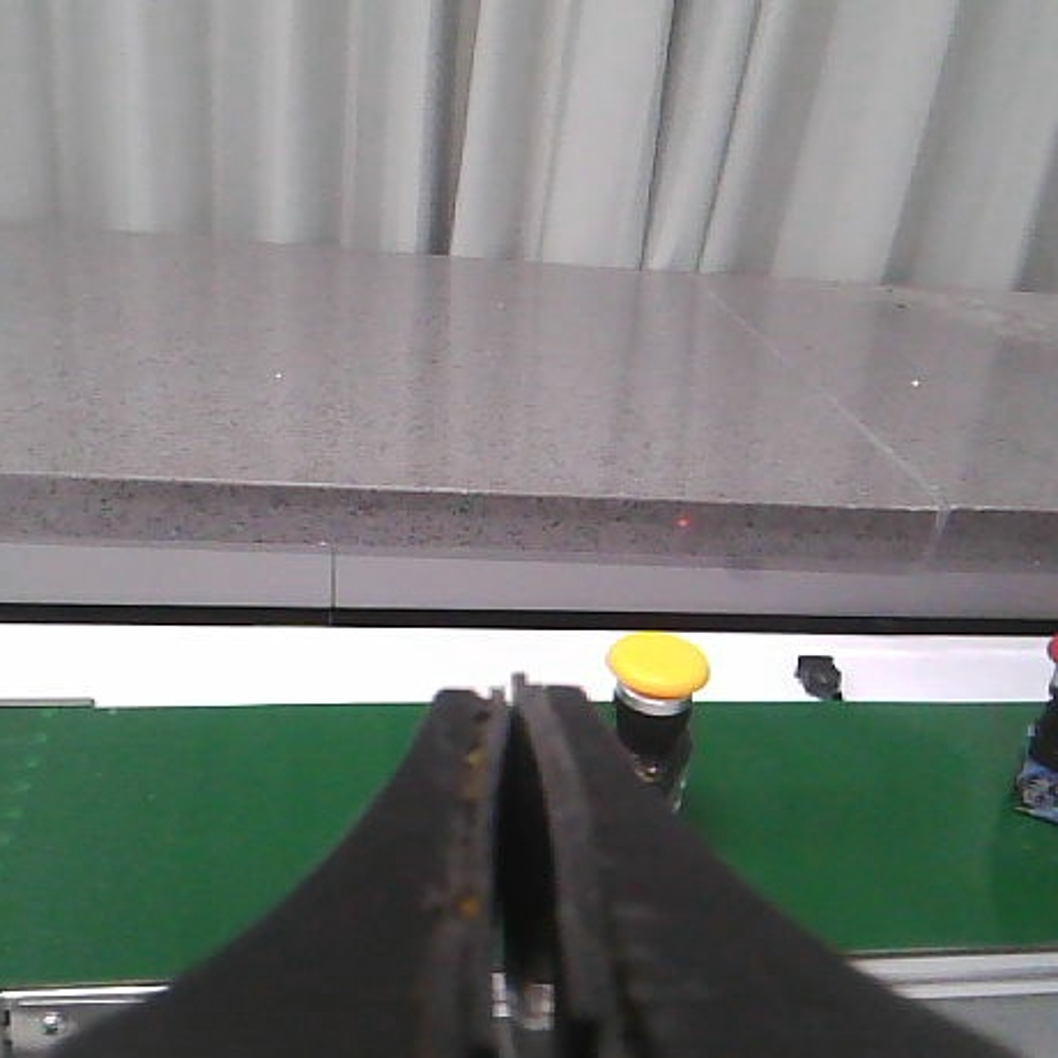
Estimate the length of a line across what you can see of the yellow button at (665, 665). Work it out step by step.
Physical span ≈ 3.7 cm
Endpoints: (610, 665), (707, 665)
Apparent span = 707 - 610 = 97 px
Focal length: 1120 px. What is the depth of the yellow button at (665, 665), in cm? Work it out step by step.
Distance from the camera = focal length × physical span / apparent span = 1120 × 3.7 / 97 = 42.7 cm
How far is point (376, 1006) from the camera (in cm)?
6.1
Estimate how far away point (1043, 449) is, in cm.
81.5
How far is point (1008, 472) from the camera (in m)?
0.764
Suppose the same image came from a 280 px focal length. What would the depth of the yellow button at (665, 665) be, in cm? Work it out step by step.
Distance from the camera = focal length × physical span / apparent span = 280 × 3.7 / 97 = 10.7 cm
